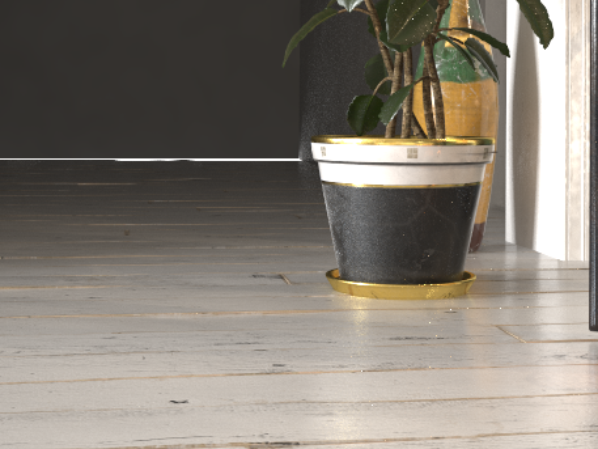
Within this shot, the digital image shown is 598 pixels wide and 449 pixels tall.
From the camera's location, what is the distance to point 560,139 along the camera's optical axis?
272 cm

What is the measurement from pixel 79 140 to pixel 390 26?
21.8 ft

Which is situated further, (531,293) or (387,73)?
(387,73)

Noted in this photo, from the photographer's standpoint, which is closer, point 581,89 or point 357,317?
point 357,317

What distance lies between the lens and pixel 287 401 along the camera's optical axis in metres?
1.40

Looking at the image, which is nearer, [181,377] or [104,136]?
[181,377]

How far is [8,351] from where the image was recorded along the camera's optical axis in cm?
168

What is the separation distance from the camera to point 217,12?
8.51 m

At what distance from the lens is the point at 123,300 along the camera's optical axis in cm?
212

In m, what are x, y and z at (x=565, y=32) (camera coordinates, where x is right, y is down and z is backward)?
(0.63, -0.45, -2.68)

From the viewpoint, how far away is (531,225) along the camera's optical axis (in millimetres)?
2933

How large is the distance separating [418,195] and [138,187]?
3291 mm

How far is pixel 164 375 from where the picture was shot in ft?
5.01

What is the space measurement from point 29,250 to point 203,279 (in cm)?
65

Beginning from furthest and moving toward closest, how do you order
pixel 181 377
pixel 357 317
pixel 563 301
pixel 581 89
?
pixel 581 89, pixel 563 301, pixel 357 317, pixel 181 377

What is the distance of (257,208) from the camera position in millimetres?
4145

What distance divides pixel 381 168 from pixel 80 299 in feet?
1.95

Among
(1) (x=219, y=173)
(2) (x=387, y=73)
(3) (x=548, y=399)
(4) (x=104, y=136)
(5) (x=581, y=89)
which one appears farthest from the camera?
(4) (x=104, y=136)

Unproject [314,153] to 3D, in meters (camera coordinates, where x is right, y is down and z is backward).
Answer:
(0.03, -0.14, -2.21)

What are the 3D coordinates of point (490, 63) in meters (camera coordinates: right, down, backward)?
(0.39, -0.32, -2.31)

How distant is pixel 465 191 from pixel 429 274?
0.17 metres

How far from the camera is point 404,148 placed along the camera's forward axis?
207 centimetres

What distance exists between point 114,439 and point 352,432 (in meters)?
0.25
